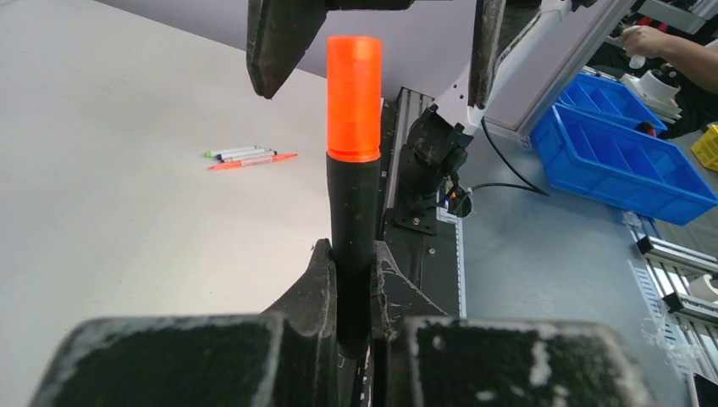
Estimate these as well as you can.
When you look at this picture and think about how far things are from the camera, which would you say is nearer, the point at (71, 327) or the point at (109, 19)? -> the point at (71, 327)
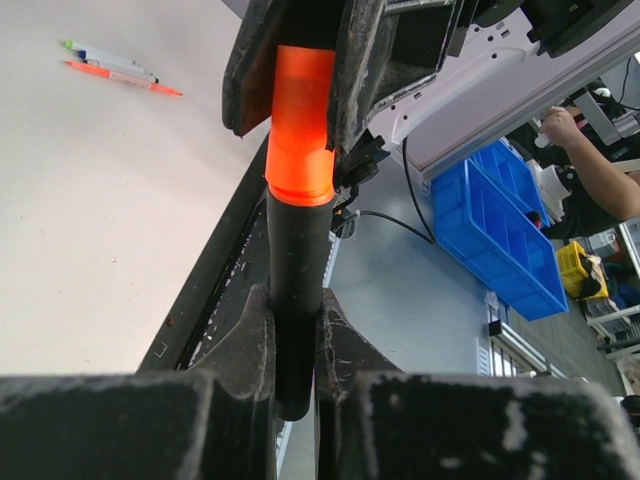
When you look at this picture and think about how far things are from the camera, which would you say is nearer, the point at (579, 307) or the point at (416, 297)? -> the point at (416, 297)
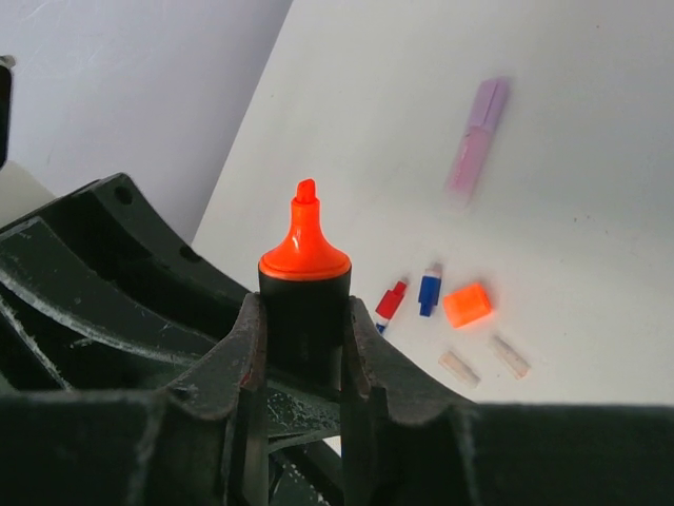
When you look at this picture and think about how far things are from the camera, which would you say is nearer, the point at (220, 157) or the point at (338, 248)? -> the point at (338, 248)
